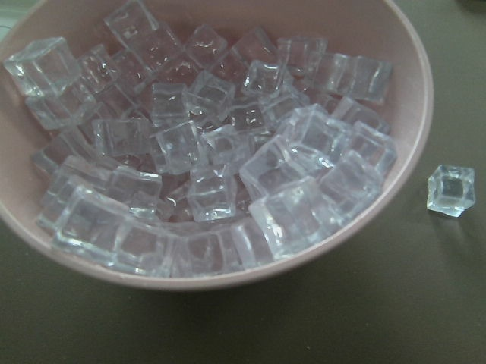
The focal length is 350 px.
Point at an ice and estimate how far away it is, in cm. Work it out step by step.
Position in the image: (451, 183)
Edges: (450, 215), (452, 165)
Span in pixels = √((452 - 450)² + (215 - 165)²) = 50 px
Actual span ≈ 3.2 cm
Distance = focal length × actual span / span in pixels = 350 × 3.2 / 50 = 22.4 cm
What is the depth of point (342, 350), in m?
0.19
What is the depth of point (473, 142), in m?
0.25
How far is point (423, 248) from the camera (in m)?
0.22
